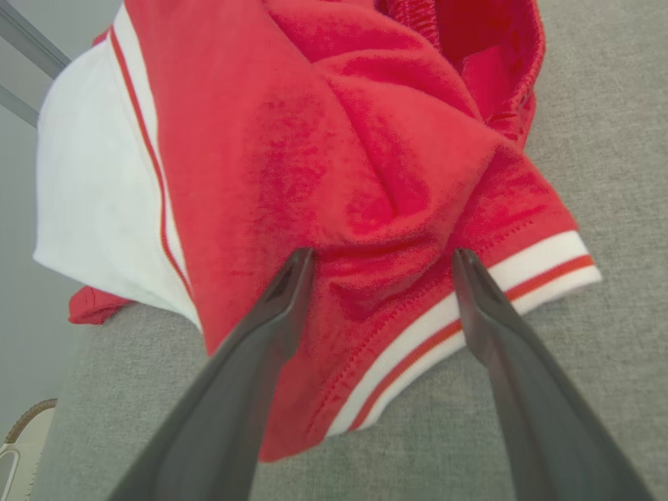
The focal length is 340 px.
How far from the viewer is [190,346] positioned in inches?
7.02

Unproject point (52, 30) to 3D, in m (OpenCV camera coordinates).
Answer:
(-0.469, -0.367, 0.578)

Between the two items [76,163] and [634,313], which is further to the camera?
[76,163]

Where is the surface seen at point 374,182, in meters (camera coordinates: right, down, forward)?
(0.013, -0.021, 0.105)

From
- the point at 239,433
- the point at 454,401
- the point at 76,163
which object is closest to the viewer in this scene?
the point at 239,433

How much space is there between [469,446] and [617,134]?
143 millimetres

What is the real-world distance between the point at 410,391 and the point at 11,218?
0.646 metres

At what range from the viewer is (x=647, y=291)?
0.105 metres

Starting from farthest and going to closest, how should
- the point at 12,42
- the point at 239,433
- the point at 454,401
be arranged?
the point at 12,42
the point at 454,401
the point at 239,433

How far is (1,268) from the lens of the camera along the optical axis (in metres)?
0.506

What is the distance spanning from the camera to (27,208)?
0.546 meters

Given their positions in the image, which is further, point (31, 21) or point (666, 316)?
point (31, 21)

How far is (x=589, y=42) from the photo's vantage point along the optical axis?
0.160m

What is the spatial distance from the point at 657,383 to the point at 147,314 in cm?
23.2

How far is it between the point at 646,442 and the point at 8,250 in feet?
2.316

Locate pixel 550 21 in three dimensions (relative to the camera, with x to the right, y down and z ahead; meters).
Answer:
(0.126, -0.135, 0.178)

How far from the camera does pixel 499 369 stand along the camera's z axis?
70mm

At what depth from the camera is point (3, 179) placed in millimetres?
519

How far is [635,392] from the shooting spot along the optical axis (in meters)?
0.097

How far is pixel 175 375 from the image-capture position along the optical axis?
175mm

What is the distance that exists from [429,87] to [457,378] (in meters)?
0.103

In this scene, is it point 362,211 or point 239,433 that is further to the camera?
point 362,211

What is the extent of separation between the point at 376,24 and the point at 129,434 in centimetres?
21.0
